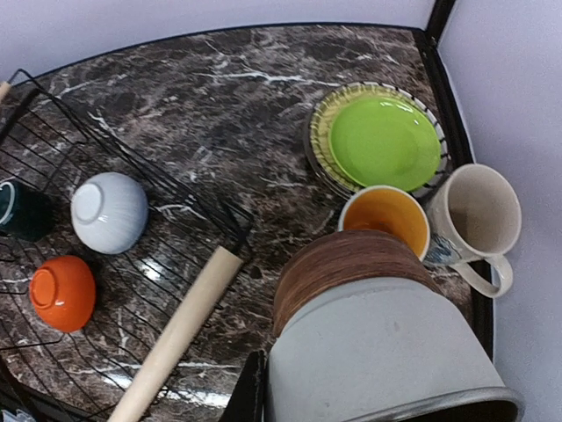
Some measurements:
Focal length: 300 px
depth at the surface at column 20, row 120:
533 mm.
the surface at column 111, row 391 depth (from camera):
342 mm.
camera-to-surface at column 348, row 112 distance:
387 mm.
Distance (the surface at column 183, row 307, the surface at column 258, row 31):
529 mm.
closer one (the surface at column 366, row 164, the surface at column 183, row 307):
The surface at column 183, row 307.
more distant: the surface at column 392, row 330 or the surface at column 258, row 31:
The surface at column 258, row 31.
